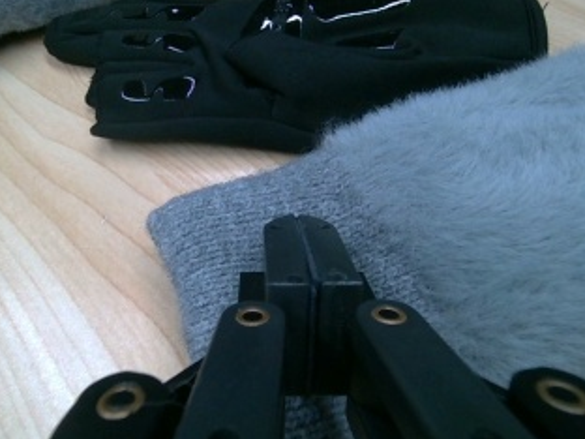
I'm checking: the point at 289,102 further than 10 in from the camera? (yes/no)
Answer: no
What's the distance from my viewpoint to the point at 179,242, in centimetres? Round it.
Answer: about 12 cm
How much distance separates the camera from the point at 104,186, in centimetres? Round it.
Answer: about 15 cm
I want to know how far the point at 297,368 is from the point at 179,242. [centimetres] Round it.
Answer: about 6 cm
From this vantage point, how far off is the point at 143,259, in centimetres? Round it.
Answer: about 14 cm
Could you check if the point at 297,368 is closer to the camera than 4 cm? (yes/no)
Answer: no
